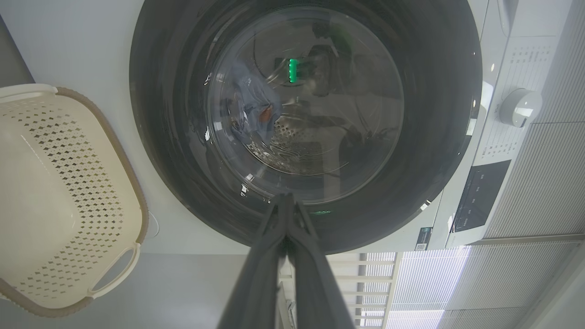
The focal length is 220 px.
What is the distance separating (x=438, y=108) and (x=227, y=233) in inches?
15.89

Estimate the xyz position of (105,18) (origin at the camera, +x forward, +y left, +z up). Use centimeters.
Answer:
(29.5, 26.8, 22.3)

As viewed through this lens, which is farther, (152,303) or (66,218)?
(152,303)

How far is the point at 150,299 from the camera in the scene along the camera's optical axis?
611 mm

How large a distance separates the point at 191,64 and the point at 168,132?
0.110 meters

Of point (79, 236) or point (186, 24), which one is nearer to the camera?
point (186, 24)

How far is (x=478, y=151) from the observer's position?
362 mm

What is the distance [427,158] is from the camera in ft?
1.103

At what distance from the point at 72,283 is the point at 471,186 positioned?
692 millimetres

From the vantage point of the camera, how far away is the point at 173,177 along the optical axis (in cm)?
38.0

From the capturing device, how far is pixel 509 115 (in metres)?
0.318

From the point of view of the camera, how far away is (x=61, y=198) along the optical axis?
40.3cm

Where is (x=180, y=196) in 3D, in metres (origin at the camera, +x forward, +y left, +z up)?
(0.395, 0.205, -0.037)

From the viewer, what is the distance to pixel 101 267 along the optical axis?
1.202 ft

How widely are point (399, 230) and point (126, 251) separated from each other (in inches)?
20.75

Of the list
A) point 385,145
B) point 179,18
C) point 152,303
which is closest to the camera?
point 179,18

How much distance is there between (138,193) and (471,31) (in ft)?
1.914

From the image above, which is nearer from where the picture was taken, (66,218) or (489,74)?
(489,74)

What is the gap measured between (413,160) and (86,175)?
58.0 cm

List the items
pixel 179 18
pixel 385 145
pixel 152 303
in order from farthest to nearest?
pixel 152 303, pixel 385 145, pixel 179 18

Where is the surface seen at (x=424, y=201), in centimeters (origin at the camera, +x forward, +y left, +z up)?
(36.3, -21.4, -4.3)

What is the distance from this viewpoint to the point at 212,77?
13.05 inches

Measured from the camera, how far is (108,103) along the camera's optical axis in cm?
35.4
